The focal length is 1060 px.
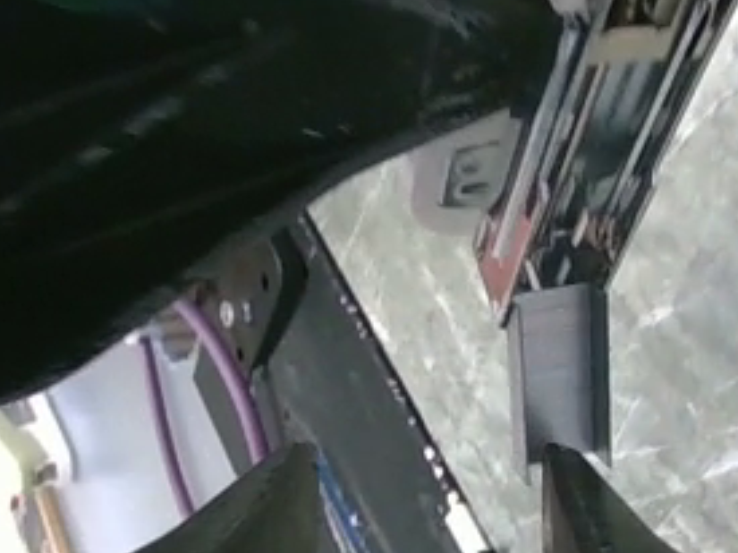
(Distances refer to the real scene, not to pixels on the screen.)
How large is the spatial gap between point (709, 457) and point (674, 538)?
0.023 metres

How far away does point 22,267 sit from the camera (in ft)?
0.372

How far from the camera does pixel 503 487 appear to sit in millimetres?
288

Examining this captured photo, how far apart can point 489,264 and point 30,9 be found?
6.7cm

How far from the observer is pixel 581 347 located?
0.455ft

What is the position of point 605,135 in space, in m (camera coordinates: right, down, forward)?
(0.026, -0.015, 0.115)

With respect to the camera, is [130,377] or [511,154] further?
[130,377]

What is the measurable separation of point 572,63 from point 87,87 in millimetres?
47

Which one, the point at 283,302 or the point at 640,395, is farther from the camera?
the point at 283,302

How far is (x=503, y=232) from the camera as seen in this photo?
5.21 inches

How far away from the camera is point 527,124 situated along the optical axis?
4.77 inches

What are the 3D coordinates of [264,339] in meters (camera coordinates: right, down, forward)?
(-0.038, 0.024, 0.397)

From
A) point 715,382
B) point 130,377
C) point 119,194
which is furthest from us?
point 130,377

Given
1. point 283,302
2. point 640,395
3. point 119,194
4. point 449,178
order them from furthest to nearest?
point 283,302 → point 640,395 → point 449,178 → point 119,194

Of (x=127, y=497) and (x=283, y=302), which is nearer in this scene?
(x=283, y=302)

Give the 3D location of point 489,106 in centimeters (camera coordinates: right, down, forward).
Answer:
(1.5, -2.0, 12.6)

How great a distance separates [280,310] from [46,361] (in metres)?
0.268

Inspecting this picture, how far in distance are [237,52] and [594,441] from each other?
73mm

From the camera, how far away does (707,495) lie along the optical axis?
0.728ft

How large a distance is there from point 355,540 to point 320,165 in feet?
0.848

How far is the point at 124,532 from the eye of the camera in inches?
24.21

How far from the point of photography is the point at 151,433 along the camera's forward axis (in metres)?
0.547

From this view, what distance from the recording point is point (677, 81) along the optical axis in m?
0.109
